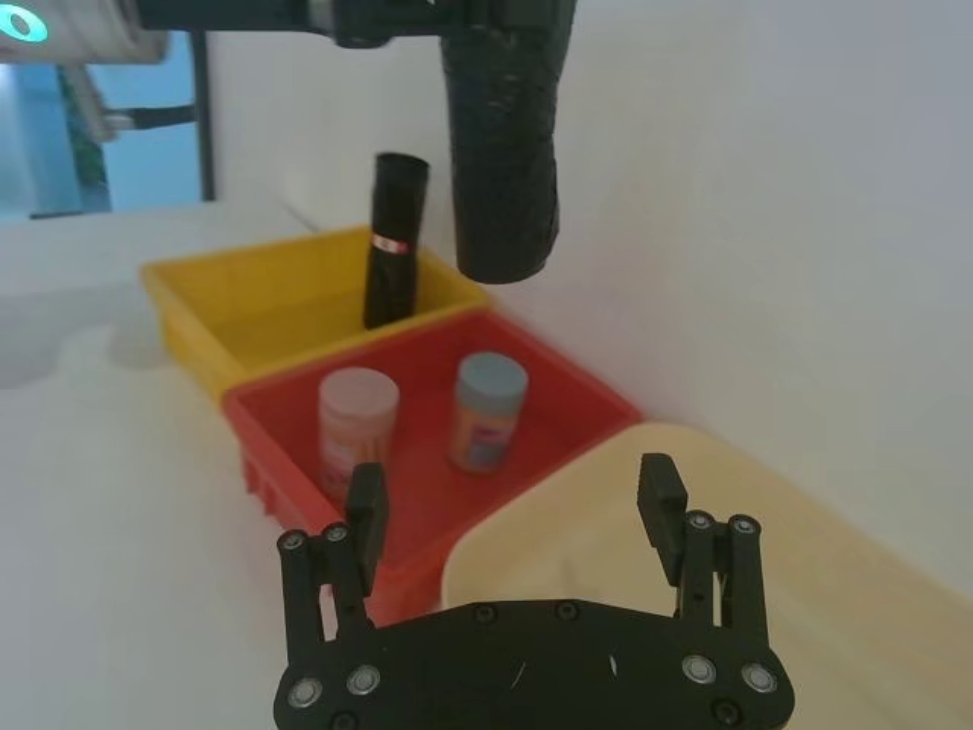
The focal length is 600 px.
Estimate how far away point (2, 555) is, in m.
0.339
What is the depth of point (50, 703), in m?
0.288
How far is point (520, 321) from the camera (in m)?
0.531
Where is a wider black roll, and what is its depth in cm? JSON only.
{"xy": [502, 72], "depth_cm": 22.6}
